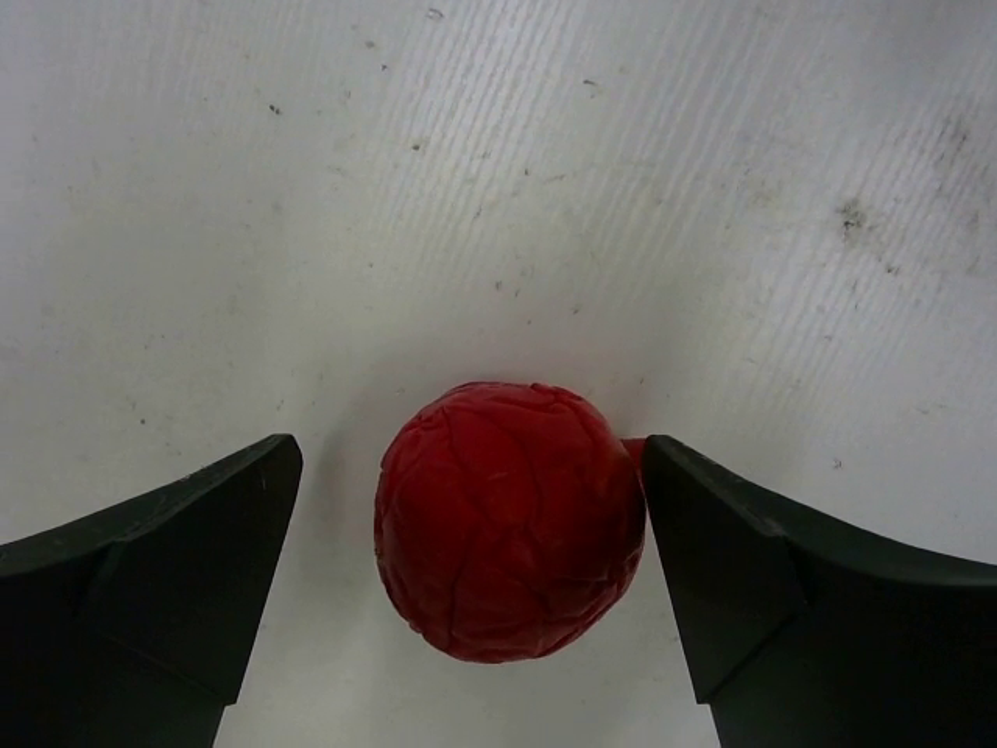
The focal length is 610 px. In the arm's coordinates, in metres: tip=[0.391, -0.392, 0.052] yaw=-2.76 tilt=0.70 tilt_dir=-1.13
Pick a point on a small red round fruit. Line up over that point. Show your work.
Small red round fruit: at (510, 522)
Spot straight below the gripper: (467, 450)
Gap right in the picture ≈ 0.011 m
Gap up in the picture ≈ -0.008 m
Picture right, in the arm's axes = (cos(yaw), sin(yaw)) = (cos(-2.76), sin(-2.76)) = (-0.928, -0.372)
Picture up, in the arm's axes = (-sin(yaw), cos(yaw)) = (0.372, -0.928)
Move = gap right × picture right + gap up × picture up = 0.011 × (-0.928, -0.372) + (-0.008) × (0.372, -0.928) = (-0.013, 0.003) m
Goal = tip + move = (0.391, -0.392) + (-0.013, 0.003) = (0.378, -0.389) m
Length of the move = √((-0.013)² + 0.003²) = 0.013 m
Lined up before moving (within 0.02 m)? 0.013 < 0.02, so yes
